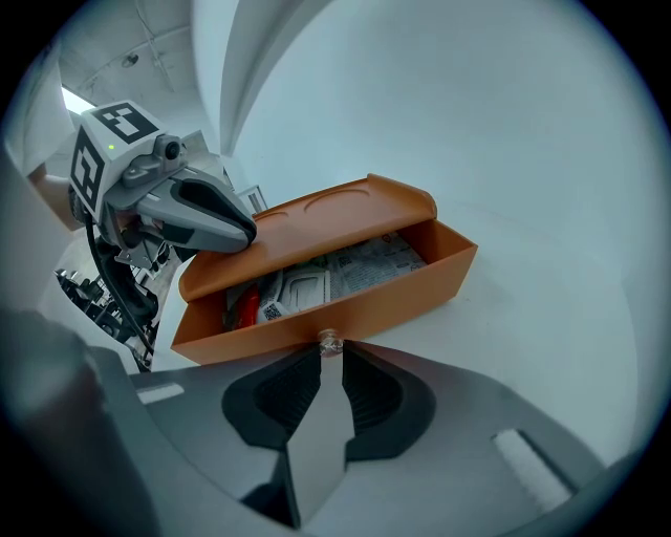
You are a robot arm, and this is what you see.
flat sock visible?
nope
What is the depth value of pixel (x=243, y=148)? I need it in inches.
approx. 52.9 inches
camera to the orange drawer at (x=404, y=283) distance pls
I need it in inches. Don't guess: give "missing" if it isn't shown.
approx. 4.3 inches
